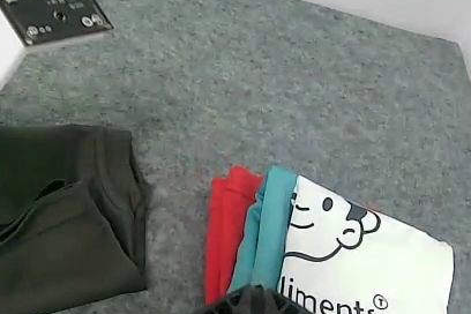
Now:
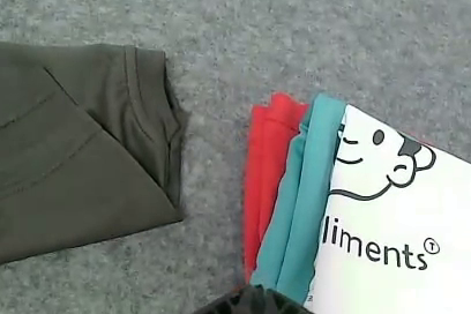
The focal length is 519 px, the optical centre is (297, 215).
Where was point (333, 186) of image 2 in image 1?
[287, 249]
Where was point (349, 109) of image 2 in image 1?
[300, 179]
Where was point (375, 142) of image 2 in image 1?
[325, 208]
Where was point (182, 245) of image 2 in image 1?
[147, 309]
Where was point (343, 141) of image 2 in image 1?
[296, 208]
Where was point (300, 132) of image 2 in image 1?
[256, 200]
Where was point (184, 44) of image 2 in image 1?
[148, 124]
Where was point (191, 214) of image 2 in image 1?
[155, 279]
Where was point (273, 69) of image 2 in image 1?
[230, 145]
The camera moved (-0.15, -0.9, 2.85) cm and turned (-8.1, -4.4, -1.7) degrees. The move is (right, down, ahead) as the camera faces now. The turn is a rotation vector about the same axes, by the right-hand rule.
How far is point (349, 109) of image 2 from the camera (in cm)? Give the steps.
Same point in image 1: (300, 179)
Lens distortion: small
With the camera's turn undone = (300, 179) rotated by (8.1, 4.4, 1.7) degrees = (343, 104)
Disparity in x = 343 - 349 = -6 px, too small to triangulate
Estimated depth ≈ 35.4 cm
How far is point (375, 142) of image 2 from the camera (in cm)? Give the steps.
Same point in image 1: (325, 208)
Lens distortion: small
With the camera's turn undone = (325, 208) rotated by (8.1, 4.4, 1.7) degrees = (367, 135)
Disparity in x = 367 - 375 = -8 px, too small to triangulate
Estimated depth ≈ 35.6 cm
